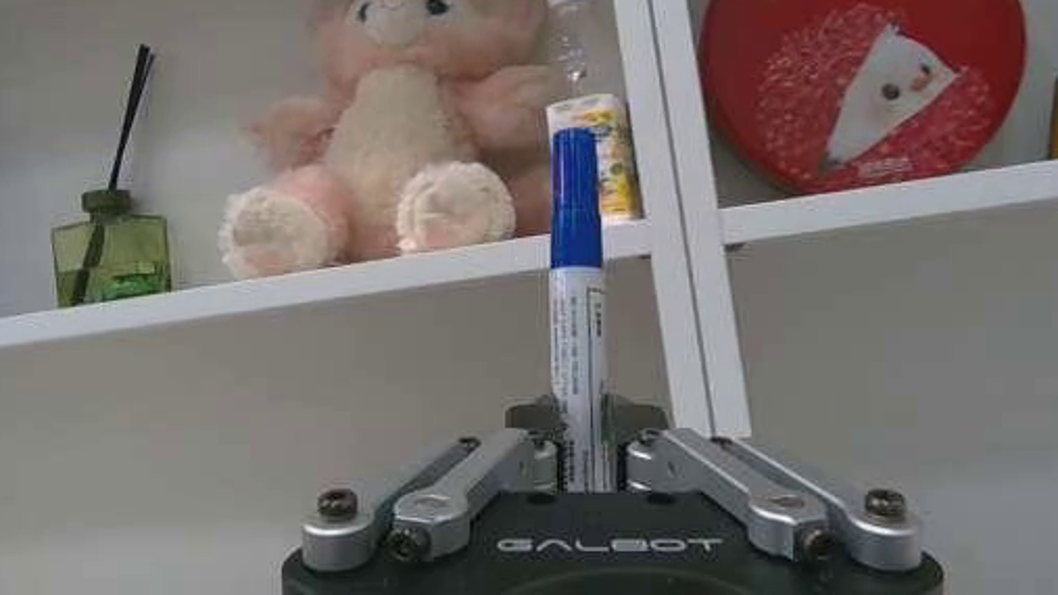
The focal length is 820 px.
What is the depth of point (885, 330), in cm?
61.0
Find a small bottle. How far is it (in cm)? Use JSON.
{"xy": [113, 257], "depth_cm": 71.9}
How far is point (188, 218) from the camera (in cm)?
74.6
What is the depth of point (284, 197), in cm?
50.1
